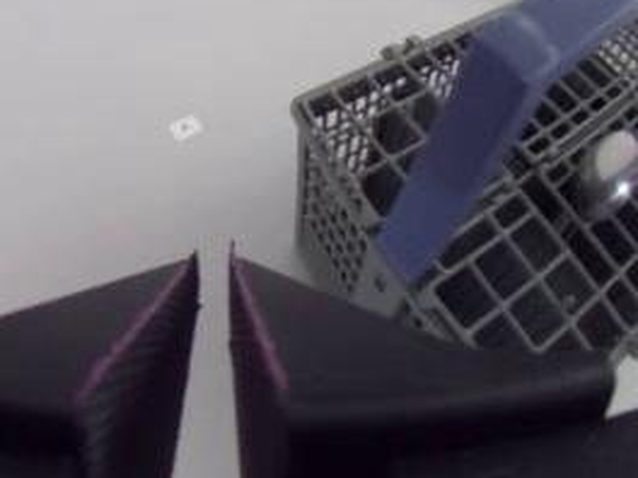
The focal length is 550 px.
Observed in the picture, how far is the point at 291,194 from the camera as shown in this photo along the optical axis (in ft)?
1.057

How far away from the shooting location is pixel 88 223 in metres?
0.303

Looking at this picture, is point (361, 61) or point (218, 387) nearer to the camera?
point (218, 387)

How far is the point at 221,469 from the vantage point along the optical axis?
0.824ft

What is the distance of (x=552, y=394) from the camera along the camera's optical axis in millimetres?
45

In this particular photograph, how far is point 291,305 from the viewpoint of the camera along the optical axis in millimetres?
76

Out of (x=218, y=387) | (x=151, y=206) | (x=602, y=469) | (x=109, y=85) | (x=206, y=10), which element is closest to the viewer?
(x=602, y=469)

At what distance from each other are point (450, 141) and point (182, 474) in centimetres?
20.7

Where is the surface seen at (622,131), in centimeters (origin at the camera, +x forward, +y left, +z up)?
(20.1, -12.8, 3.7)

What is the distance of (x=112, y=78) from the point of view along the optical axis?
35.2cm

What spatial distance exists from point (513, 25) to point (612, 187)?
4.59 inches

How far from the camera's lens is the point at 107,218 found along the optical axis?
306mm

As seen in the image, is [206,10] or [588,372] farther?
[206,10]

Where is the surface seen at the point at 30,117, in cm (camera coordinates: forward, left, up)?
(33.3, 19.8, 7.9)

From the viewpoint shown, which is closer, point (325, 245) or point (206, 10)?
point (325, 245)

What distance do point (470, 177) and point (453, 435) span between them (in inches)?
3.69

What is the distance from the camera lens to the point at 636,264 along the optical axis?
0.184 m

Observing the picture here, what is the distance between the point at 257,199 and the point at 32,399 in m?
0.284

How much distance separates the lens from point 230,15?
387 mm

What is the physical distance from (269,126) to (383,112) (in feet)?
0.458

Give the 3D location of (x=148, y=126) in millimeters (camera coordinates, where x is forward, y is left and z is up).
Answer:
(336, 110, 71)

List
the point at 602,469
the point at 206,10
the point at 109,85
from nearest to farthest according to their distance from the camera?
1. the point at 602,469
2. the point at 109,85
3. the point at 206,10

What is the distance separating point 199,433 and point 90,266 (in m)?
0.112
